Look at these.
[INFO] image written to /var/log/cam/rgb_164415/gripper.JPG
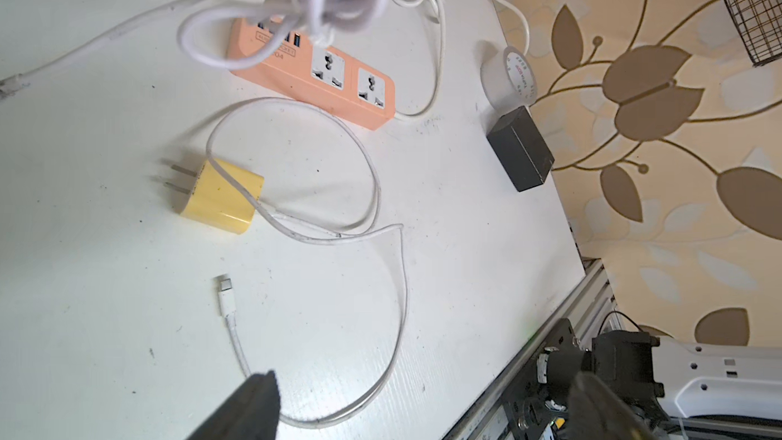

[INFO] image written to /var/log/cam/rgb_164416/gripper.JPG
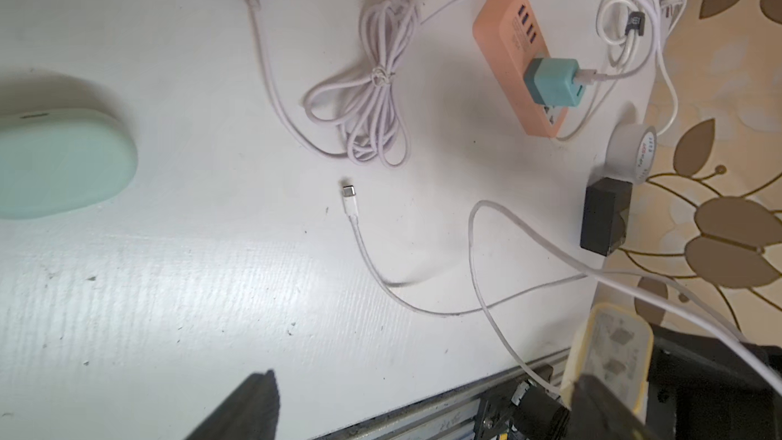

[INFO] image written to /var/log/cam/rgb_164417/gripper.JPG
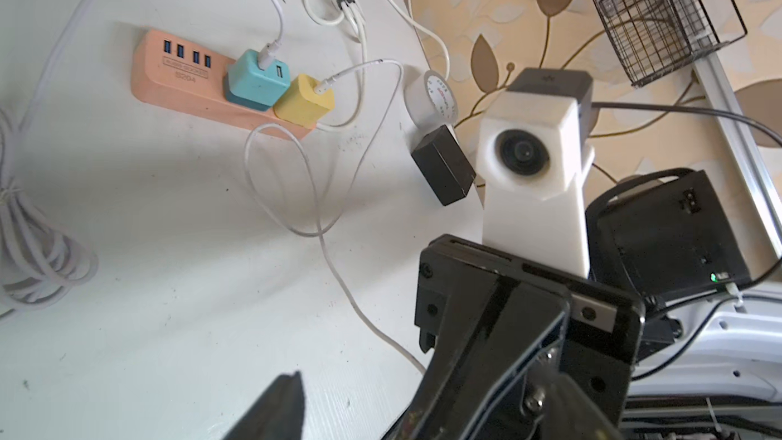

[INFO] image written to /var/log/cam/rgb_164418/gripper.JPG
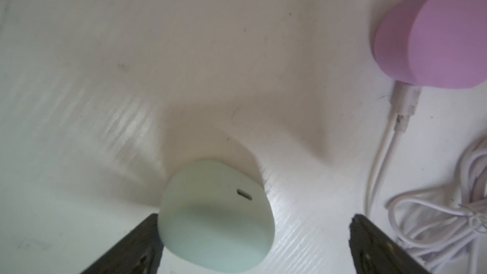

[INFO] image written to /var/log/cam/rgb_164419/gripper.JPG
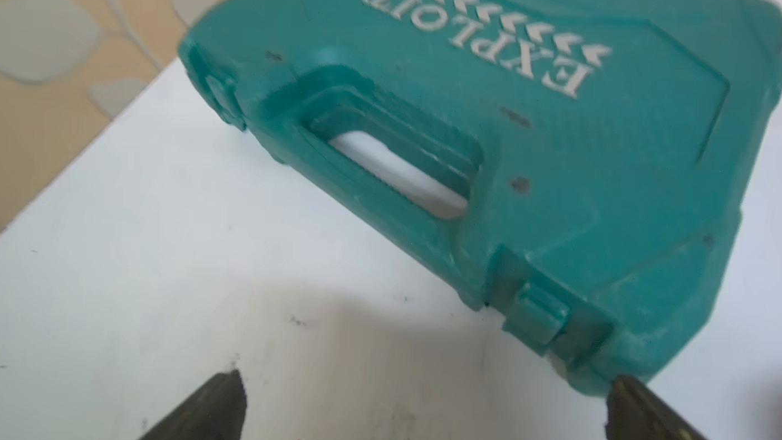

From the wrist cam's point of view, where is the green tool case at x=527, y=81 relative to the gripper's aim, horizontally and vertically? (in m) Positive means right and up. 0.042, 0.054
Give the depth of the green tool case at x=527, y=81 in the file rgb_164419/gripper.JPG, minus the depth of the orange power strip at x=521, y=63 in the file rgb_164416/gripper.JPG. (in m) -0.199
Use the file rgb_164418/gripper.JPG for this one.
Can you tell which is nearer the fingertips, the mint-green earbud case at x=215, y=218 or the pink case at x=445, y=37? mint-green earbud case
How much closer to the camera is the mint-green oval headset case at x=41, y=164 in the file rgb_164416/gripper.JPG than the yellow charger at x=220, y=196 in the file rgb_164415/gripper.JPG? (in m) 0.107
